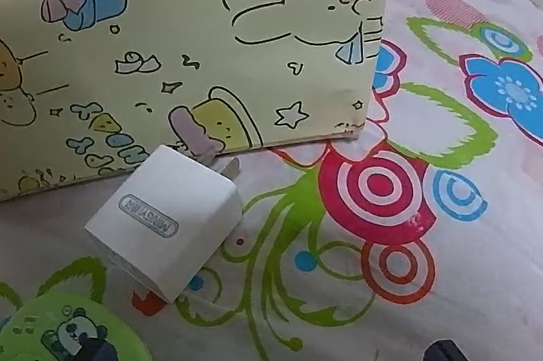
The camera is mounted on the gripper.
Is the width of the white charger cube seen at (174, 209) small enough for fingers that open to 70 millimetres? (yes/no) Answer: Yes.
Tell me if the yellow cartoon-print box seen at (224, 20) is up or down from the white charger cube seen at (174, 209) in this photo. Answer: Up.
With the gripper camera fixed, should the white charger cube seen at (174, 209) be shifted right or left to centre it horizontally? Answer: Right.
